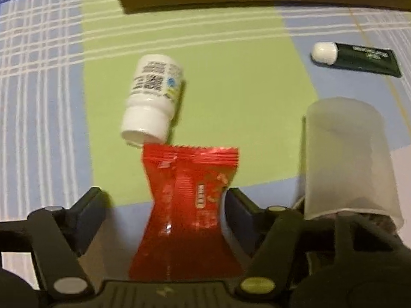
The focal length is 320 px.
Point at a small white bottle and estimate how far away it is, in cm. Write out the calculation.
Location: (153, 98)
Edge pixels: (142, 146), (165, 55)
Size in the image = √((165 − 142)² + (146 − 55)²) = 94 px
Actual size ≈ 5.1 cm
Distance from the camera = focal length × actual size / size in the image = 320 × 5.1 / 94 = 17.4 cm
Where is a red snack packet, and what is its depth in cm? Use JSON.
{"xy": [188, 187], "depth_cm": 14.8}
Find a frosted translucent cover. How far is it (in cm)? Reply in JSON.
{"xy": [347, 161], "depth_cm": 13.7}
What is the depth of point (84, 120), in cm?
18.7
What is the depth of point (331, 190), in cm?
13.3
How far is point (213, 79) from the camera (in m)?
0.20
